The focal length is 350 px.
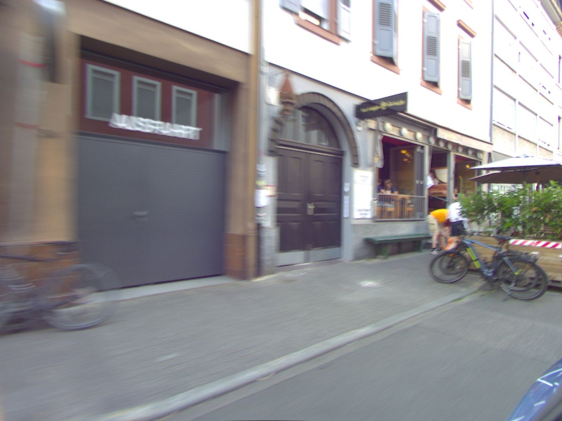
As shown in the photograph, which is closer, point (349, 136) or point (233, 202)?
point (233, 202)

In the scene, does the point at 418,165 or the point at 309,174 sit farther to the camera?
the point at 418,165

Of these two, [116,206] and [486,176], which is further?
[486,176]

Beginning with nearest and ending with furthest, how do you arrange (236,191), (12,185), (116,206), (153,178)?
1. (12,185)
2. (116,206)
3. (153,178)
4. (236,191)

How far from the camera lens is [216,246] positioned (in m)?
6.34

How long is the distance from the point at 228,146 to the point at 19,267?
382cm

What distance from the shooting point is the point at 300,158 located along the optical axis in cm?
758

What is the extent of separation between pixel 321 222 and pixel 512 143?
12913 mm

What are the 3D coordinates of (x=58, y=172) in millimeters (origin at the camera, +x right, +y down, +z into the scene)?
(-2814, -469, 4301)

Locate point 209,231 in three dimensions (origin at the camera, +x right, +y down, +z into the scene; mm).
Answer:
(-1291, 365, 6233)

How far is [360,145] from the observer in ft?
28.0

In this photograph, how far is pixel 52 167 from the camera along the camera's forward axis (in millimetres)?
4256

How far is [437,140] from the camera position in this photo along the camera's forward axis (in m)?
11.2

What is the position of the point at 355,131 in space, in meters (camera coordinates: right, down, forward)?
(1.77, -1.81, 8.34)

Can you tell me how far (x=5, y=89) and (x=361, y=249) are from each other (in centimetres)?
725

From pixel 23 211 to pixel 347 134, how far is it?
21.4 ft

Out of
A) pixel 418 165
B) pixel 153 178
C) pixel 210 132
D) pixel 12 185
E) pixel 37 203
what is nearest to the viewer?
pixel 12 185

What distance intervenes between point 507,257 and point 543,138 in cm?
1843

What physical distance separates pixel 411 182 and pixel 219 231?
770 cm

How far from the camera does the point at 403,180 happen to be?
11.3 metres

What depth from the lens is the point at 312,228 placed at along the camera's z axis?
7.92 metres

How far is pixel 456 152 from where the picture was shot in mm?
12085

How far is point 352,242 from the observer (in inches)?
330
